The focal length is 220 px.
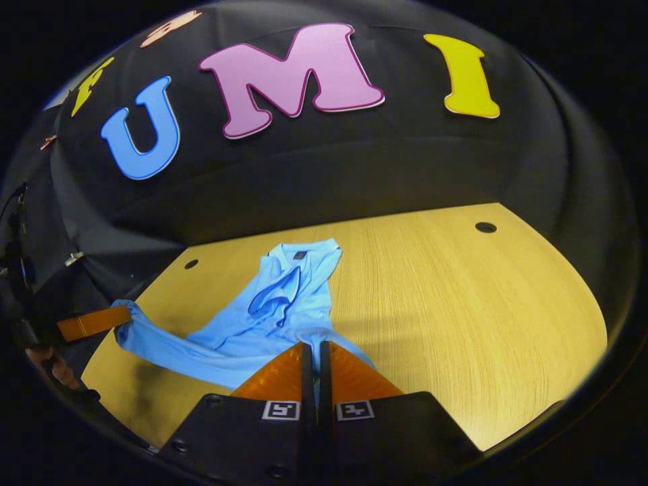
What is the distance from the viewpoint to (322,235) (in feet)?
1.819

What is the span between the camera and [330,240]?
1.691 ft

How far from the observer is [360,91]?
347 mm

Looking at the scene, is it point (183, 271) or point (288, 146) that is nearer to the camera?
point (288, 146)

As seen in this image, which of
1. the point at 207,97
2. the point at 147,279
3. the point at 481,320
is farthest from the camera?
the point at 147,279

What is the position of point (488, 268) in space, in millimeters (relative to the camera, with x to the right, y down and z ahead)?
(291, 49, 299)

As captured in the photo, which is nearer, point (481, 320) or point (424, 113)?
point (481, 320)

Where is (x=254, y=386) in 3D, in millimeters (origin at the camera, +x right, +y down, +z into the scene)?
(-32, 78, 78)

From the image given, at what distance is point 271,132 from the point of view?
0.412 metres

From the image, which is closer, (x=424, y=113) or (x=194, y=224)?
(x=424, y=113)

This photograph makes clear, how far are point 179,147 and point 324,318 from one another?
55.1cm

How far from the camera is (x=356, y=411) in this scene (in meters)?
0.057

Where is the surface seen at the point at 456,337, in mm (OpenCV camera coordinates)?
(173, 135, 216)

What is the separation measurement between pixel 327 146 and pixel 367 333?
0.423m

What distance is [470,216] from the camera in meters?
0.466

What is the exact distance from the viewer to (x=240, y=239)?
0.654 metres

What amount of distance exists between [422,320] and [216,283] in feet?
1.447

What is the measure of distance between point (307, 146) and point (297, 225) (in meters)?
0.261

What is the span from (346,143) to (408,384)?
50.1 centimetres

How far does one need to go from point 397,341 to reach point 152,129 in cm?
72.3

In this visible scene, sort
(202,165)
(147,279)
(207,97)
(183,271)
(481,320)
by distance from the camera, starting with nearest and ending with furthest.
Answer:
(481,320) → (207,97) → (202,165) → (183,271) → (147,279)

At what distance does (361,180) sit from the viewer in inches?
19.78

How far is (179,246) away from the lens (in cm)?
69.3
